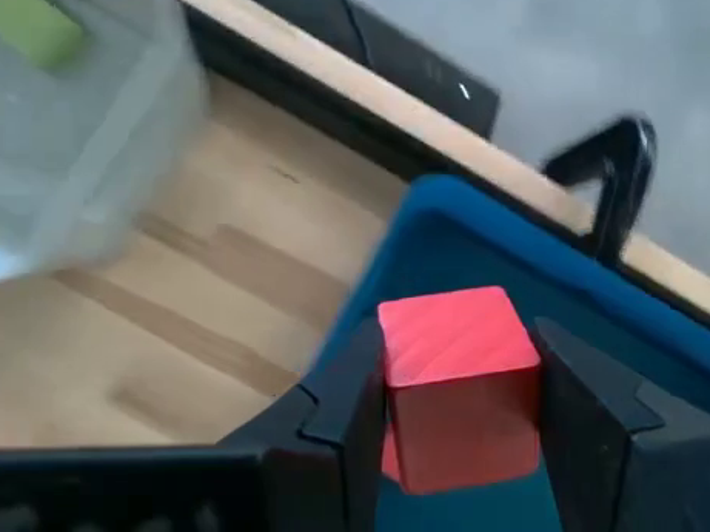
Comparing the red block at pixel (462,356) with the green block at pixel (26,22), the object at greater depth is the green block.
